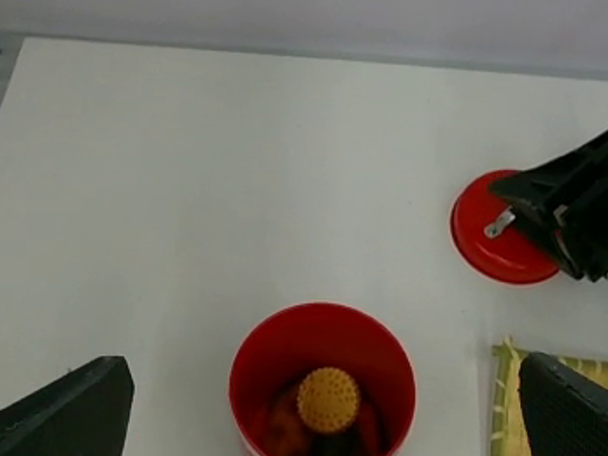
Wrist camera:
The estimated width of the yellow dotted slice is 44 mm.
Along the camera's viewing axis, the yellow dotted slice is 486 mm out.
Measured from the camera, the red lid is 572 mm away.
